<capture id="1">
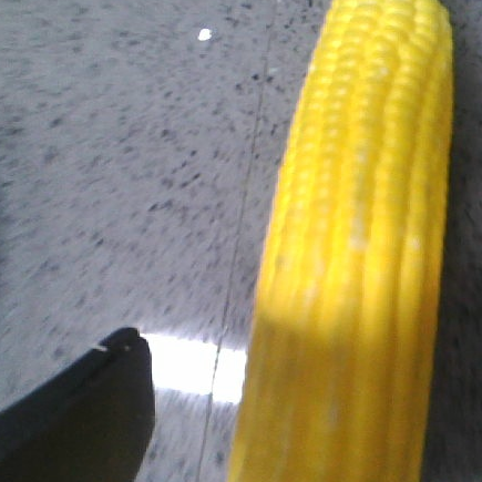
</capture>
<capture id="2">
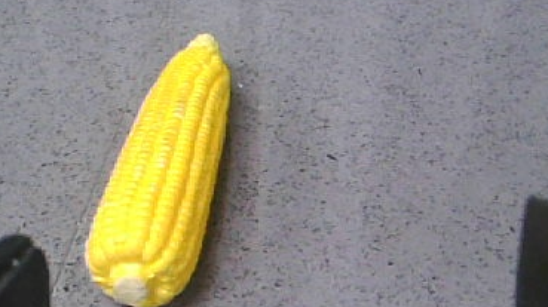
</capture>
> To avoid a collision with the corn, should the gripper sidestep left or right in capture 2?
right
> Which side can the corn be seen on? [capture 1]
right
